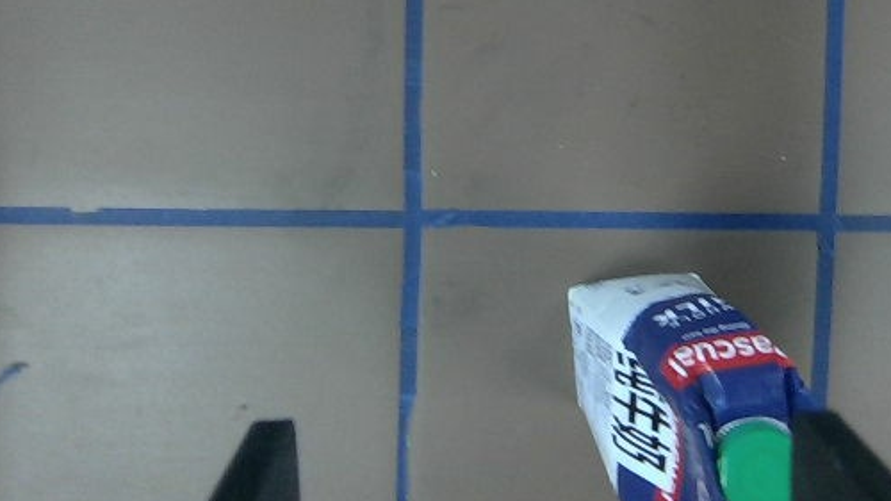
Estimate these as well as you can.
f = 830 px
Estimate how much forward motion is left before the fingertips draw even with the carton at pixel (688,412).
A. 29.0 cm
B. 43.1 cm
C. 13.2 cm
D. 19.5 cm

C

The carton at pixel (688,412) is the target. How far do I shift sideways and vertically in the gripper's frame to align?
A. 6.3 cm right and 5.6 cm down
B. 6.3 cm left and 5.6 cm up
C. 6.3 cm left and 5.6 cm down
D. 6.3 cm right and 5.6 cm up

A

